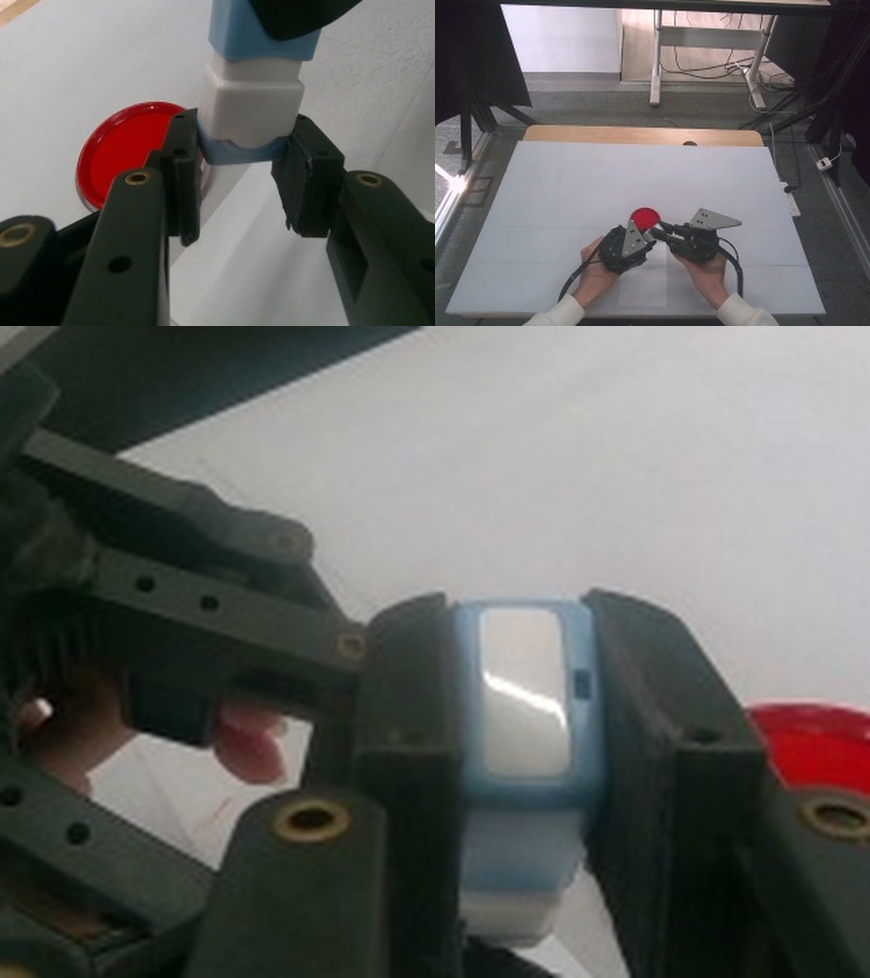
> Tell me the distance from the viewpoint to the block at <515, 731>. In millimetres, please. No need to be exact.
Looks like 90 millimetres.
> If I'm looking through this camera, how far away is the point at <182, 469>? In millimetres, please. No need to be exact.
Roughly 449 millimetres.
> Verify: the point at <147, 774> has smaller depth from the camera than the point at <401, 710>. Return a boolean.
false
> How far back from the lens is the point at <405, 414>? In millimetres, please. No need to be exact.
Maybe 448 millimetres.
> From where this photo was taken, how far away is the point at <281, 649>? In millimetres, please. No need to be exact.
141 millimetres.
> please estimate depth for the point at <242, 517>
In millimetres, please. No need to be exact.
Maybe 153 millimetres.
